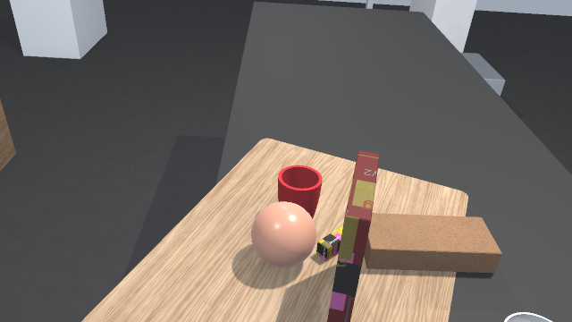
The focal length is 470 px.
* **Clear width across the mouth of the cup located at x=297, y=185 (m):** 0.04 m
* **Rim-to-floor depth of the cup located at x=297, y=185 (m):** 0.06 m
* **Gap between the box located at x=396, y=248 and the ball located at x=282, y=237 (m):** 0.06 m
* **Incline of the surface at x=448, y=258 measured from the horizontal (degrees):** 90 degrees
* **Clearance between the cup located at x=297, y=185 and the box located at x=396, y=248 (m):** 0.05 m
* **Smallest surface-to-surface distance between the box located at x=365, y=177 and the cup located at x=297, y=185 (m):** 0.07 m
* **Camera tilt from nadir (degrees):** 57 degrees
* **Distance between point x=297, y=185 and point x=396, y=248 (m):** 0.15 m
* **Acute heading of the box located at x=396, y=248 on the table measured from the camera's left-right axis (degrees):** 1 degree
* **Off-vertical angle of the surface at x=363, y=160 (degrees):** 90 degrees
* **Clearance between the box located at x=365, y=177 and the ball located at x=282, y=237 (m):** 0.03 m
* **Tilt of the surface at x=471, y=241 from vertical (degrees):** 90 degrees
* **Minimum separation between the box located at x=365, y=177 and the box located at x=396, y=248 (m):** 0.01 m
